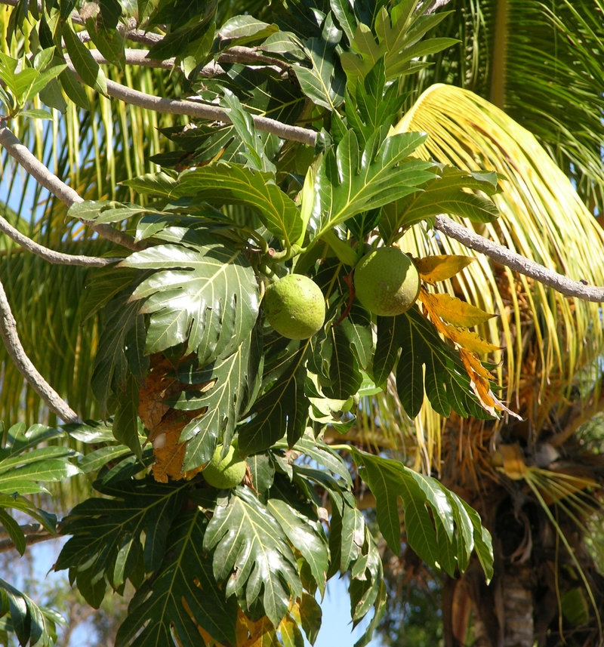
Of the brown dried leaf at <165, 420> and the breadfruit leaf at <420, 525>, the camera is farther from the breadfruit leaf.
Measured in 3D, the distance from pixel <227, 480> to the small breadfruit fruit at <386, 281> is 0.67 metres.
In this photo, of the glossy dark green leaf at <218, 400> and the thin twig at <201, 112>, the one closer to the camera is the glossy dark green leaf.
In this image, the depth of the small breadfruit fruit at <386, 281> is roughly 1.83 metres.
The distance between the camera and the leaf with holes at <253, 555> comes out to 2.25 metres.
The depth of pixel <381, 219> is 1.95 metres.
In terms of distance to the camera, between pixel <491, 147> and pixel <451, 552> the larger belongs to pixel <491, 147>.
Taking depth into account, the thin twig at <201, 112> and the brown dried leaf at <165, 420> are 0.64 metres apart.
